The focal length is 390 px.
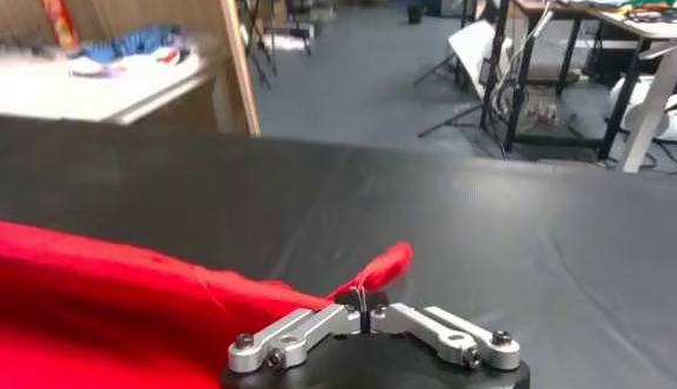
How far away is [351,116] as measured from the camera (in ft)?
9.109

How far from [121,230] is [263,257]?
0.584 feet

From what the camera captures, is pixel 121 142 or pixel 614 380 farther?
pixel 121 142

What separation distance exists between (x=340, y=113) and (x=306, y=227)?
248.2 centimetres

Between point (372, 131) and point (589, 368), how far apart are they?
2.334 m

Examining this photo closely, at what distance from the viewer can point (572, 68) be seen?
3255 millimetres

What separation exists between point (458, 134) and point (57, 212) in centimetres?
223.0

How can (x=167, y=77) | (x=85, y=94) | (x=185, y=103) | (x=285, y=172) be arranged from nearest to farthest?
(x=285, y=172)
(x=85, y=94)
(x=167, y=77)
(x=185, y=103)

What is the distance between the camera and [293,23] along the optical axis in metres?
5.090

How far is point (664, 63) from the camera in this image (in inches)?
48.79

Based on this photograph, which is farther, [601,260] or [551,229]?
[551,229]

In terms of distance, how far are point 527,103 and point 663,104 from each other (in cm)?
141.4

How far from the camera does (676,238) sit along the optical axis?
14.97 inches

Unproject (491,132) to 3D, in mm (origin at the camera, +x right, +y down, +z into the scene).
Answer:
(937, -380, 2389)

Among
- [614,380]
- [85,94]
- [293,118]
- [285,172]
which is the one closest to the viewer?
[614,380]

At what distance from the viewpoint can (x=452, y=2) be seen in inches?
213.42

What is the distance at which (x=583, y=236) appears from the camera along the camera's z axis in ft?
1.282

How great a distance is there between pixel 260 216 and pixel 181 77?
72.2cm

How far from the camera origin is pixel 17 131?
691 mm

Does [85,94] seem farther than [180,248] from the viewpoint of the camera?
Yes

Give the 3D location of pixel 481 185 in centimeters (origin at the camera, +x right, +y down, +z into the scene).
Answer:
(17.6, -1.1, 47.6)

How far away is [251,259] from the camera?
390 millimetres

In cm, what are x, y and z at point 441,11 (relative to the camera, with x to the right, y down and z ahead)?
(145.6, -258.0, 553.3)
